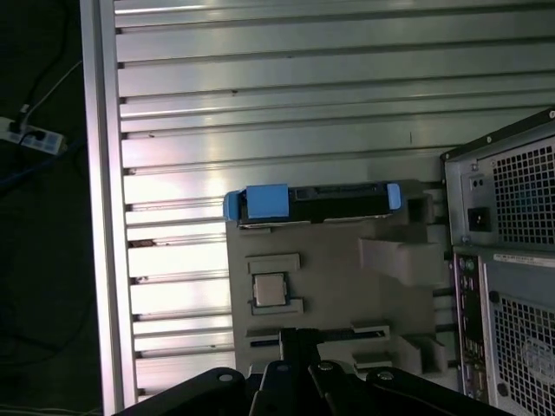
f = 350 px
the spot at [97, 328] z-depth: 1188 millimeters
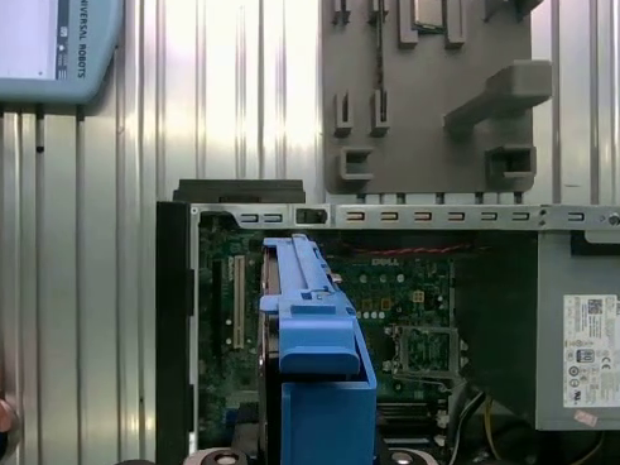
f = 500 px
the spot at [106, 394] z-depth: 482 millimeters
